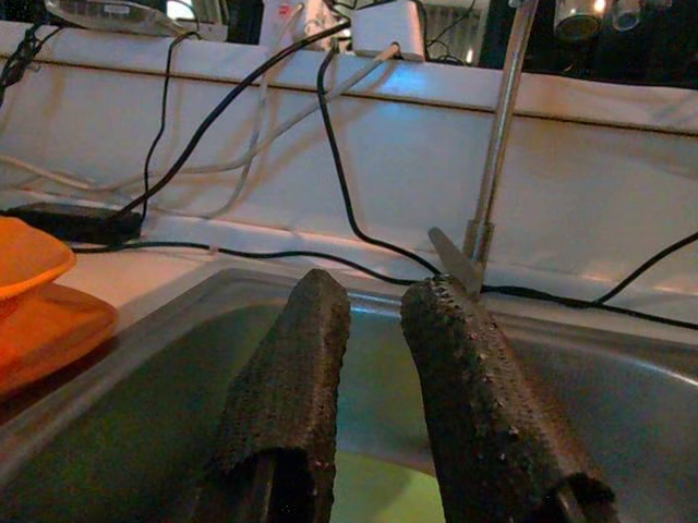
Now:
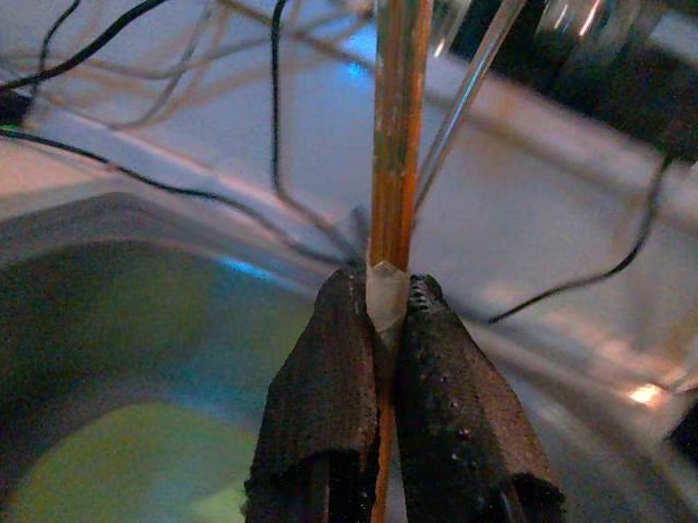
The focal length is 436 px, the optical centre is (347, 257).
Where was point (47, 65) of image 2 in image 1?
[151, 183]
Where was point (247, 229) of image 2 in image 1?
[337, 274]
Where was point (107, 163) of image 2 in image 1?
[209, 249]
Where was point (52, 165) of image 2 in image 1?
[169, 261]
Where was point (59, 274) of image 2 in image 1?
[199, 346]
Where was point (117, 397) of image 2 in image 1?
hidden
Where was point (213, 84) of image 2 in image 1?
[279, 158]
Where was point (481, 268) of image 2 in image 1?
[570, 254]
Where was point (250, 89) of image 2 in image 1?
[311, 153]
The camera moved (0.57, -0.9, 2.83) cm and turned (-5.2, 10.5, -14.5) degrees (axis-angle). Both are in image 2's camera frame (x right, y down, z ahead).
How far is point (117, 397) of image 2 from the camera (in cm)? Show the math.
Same point in image 1: hidden, so can't triangulate
Estimated depth ≈ 36.9 cm
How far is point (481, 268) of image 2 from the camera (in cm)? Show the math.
Same point in image 1: (570, 254)
Lens distortion: small
Corrected for the turn = (570, 254) rotated by (5.2, -10.5, 14.5) degrees = (477, 259)
Shift in y = 259 − 268 = -9 px, too small to triangulate
Estimated depth ≈ 46.2 cm
